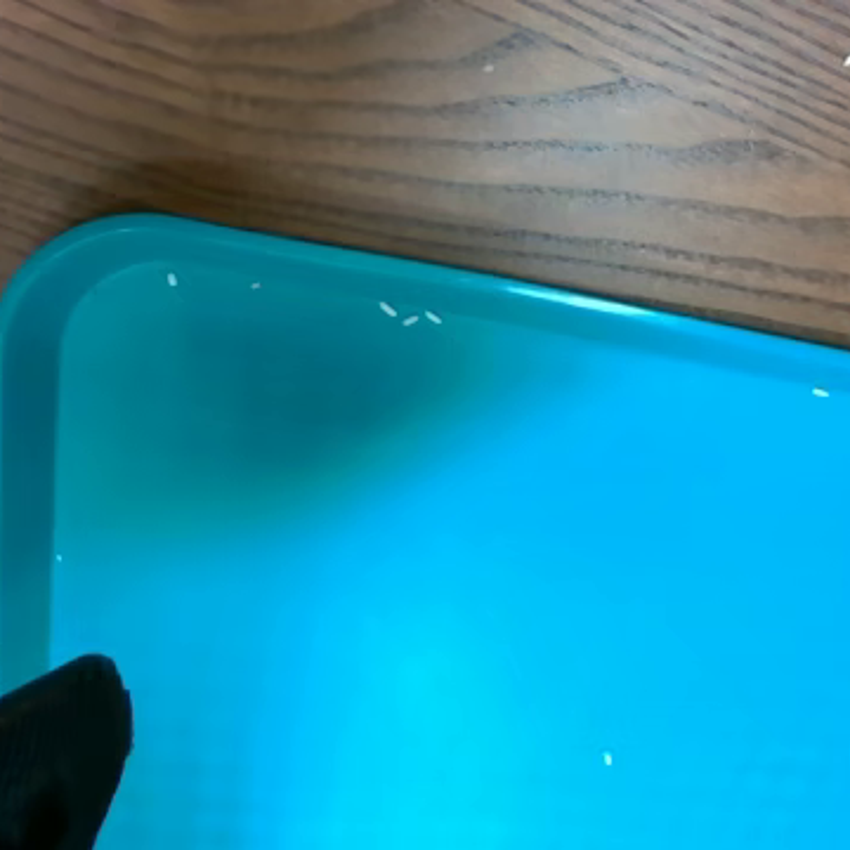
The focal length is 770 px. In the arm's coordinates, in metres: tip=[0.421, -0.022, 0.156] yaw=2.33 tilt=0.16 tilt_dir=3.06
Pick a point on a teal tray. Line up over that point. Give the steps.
Teal tray: at (501, 558)
Going straight down, the gripper lands at: (432, 362)
Offset right in the picture ≈ 0.024 m
Offset up in the picture ≈ -0.072 m
Picture right, in the arm's axes = (cos(yaw), sin(yaw)) = (cos(2.33), sin(2.33)) = (-0.688, 0.725)
Picture up, in the arm's axes = (-sin(yaw), cos(yaw)) = (-0.725, -0.688)
Move = offset right × picture right + offset up × picture up = 0.024 × (-0.688, 0.725) + (-0.072) × (-0.725, -0.688) = (0.036, 0.067) m
New position = tip + move = (0.421, -0.022) + (0.036, 0.067) = (0.457, 0.045) m
Length of the move = √(0.036² + 0.067²) = 0.076 m
Lined up before moving (within 0.02 m)? 0.076 ≥ 0.02, so no
